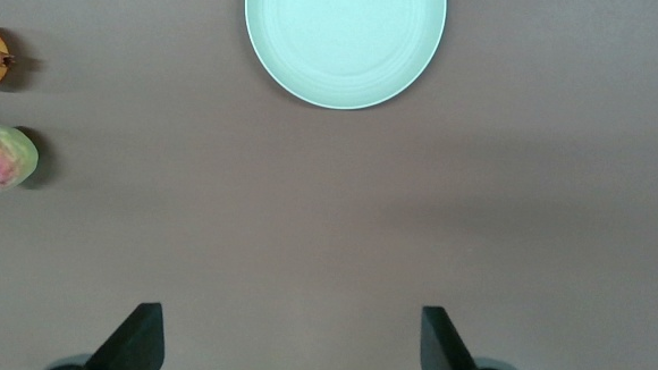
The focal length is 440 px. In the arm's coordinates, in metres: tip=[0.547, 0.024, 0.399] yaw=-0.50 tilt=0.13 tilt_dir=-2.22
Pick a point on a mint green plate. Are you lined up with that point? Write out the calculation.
Mint green plate: pixel (346, 1)
Going straight down, the gripper lands at: (318, 127)
Error right in the image ~ 0.035 m
Error up in the image ~ 0.149 m
Image right, in the arm's axes = (cos(yaw), sin(yaw)) = (cos(-0.50), sin(-0.50)) = (0.878, -0.479)
Image up, in the arm's axes = (-sin(yaw), cos(yaw)) = (0.479, 0.878)
Move = error right * image right + error up * image up = 0.035 * (0.878, -0.479) + 0.149 * (0.479, 0.878) = (0.102, 0.114) m
Goal = tip + move = (0.547, 0.024) + (0.102, 0.114) = (0.649, 0.138) m
Length of the move = sqrt(0.102**2 + 0.114**2) = 0.153 m
Lined up (within 0.02 m)? 0.153 >= 0.02, so no
